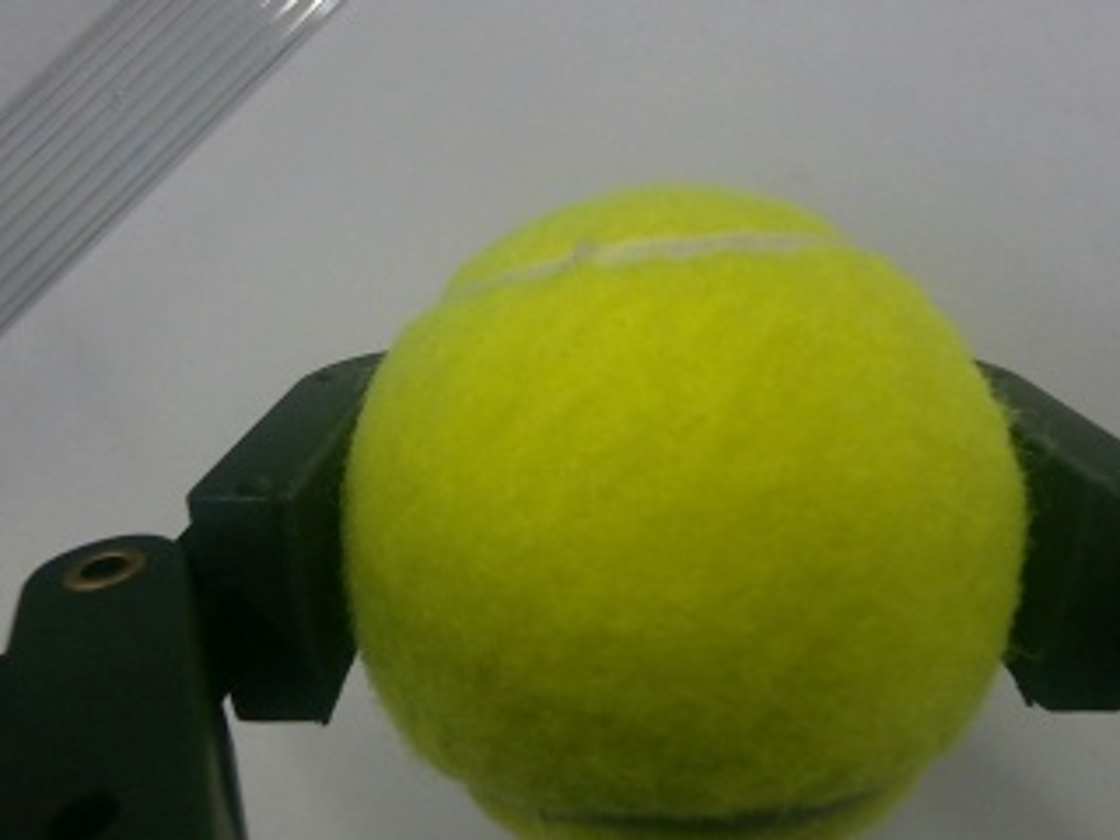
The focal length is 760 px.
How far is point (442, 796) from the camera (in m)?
0.159
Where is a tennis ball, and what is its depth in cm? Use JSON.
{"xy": [687, 505], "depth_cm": 6.1}
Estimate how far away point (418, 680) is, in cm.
6.8
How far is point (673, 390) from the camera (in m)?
0.062
